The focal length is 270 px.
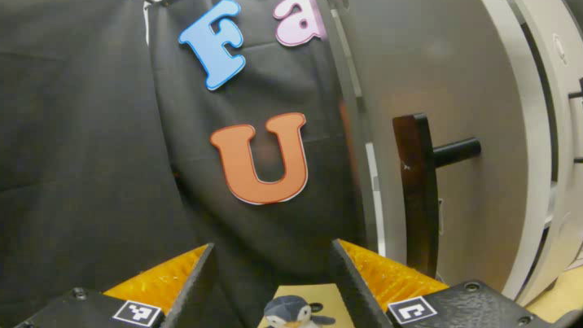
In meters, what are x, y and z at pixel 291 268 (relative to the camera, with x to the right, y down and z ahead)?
(0.007, 0.448, 0.902)

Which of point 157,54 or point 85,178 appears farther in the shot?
point 157,54

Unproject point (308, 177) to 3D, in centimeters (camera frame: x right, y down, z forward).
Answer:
(5.4, 5.2, 83.8)

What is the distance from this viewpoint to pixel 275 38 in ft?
2.50

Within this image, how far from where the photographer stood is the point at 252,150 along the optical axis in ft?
2.75

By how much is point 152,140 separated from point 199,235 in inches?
16.98

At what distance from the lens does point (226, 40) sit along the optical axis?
30.38 inches

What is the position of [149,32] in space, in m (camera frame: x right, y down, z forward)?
(-0.535, -0.546, 0.750)

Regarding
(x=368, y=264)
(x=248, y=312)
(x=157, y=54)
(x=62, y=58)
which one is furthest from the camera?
(x=248, y=312)

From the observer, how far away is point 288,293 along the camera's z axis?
85.7 cm

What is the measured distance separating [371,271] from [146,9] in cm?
114.0

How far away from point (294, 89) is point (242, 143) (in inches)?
10.34

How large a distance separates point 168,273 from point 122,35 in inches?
34.86

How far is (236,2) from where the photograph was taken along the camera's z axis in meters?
0.74

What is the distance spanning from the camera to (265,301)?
0.94 meters

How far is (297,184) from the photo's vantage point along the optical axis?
843 millimetres

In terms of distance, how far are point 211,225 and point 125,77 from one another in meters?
0.64

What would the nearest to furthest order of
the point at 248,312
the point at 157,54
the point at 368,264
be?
1. the point at 368,264
2. the point at 157,54
3. the point at 248,312

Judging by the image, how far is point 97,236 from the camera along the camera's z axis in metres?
0.53

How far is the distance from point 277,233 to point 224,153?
360 millimetres

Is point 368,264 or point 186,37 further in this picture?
point 186,37

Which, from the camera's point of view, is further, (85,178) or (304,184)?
(304,184)

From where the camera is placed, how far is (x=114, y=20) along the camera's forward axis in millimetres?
572
